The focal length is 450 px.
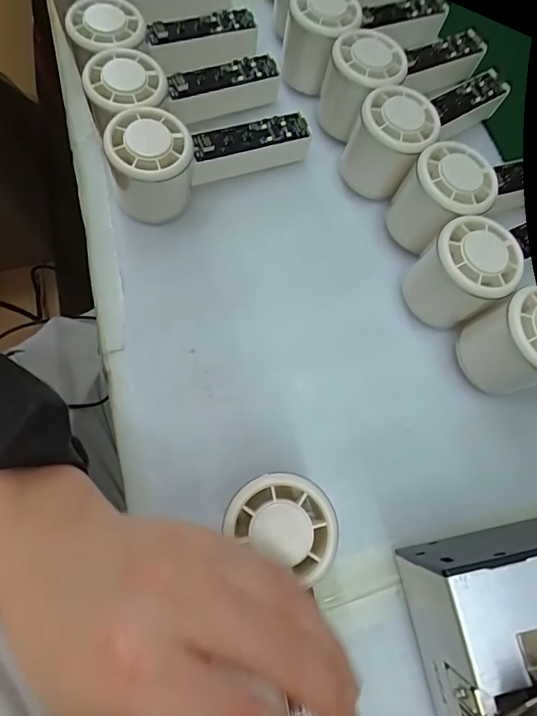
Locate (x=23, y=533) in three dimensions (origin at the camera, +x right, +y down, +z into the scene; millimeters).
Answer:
(-106, 76, 196)

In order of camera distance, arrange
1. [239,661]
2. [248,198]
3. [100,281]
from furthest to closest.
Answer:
[248,198], [100,281], [239,661]

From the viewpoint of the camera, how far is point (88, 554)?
18.6cm

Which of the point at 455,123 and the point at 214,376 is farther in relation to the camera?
the point at 455,123

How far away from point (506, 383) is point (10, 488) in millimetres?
283

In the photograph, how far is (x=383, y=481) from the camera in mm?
295

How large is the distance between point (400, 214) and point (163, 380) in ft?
0.679

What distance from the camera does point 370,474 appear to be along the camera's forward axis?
0.298 meters

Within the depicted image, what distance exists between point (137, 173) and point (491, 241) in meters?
0.229

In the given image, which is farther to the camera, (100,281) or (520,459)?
(100,281)

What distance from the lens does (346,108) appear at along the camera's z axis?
0.350m

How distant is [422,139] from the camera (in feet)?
1.025

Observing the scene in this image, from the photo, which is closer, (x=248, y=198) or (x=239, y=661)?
(x=239, y=661)

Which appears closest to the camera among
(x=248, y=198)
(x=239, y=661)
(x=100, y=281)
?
(x=239, y=661)

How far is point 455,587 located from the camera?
0.656 feet

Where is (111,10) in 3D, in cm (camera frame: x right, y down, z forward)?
(-11.5, -25.5, 33.3)

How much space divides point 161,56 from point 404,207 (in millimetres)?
230

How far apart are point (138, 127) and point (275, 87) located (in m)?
0.135

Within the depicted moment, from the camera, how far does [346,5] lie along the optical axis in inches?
14.13

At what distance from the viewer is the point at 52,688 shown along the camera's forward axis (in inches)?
6.24

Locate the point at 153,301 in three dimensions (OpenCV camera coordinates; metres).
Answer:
(-0.082, -0.040, 0.325)

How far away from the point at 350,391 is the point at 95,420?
0.912 feet

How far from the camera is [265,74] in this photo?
35.7 cm
